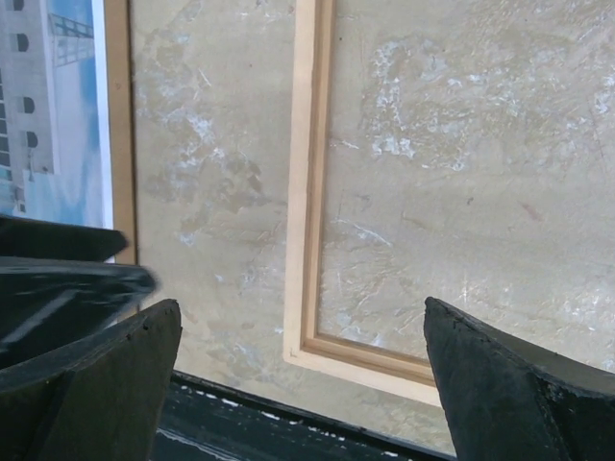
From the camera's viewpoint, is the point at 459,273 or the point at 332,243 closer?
the point at 459,273

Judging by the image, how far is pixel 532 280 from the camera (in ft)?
0.86

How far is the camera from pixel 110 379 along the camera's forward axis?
94 millimetres

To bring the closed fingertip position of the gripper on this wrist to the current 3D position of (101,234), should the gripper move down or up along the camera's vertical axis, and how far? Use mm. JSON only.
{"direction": "up", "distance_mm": 25}

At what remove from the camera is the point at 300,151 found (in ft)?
0.99

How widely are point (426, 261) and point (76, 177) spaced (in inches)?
13.82

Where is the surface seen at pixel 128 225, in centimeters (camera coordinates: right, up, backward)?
(-17.3, 0.5, -40.1)

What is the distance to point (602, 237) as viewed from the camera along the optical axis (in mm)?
243

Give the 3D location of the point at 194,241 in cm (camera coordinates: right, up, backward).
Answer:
(-10.2, -1.0, -37.5)

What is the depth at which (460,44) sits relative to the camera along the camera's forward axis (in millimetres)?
254

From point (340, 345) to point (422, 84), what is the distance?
20.0 centimetres

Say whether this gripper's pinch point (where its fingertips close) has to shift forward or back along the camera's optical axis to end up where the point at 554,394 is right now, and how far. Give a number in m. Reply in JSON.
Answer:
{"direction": "back", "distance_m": 0.078}

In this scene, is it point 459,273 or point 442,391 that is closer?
point 442,391

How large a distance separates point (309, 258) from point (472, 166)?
0.441ft

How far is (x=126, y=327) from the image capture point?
109mm

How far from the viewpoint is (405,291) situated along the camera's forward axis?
301mm

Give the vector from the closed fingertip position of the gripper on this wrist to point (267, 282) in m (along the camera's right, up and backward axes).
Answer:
(-0.031, -0.016, -0.202)

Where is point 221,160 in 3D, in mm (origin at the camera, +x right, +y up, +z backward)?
(-71, 57, -345)

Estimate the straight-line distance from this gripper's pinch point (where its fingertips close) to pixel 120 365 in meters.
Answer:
0.07

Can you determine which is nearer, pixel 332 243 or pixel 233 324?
pixel 332 243

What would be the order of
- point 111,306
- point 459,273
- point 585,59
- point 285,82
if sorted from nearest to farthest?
point 111,306 < point 585,59 < point 459,273 < point 285,82

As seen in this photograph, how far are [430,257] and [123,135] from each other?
0.29 meters

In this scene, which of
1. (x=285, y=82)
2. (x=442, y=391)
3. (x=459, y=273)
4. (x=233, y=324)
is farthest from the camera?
(x=233, y=324)

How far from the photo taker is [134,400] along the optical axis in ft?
0.35

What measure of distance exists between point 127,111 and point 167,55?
0.07m

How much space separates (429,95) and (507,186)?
0.08 metres

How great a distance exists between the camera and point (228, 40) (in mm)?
320
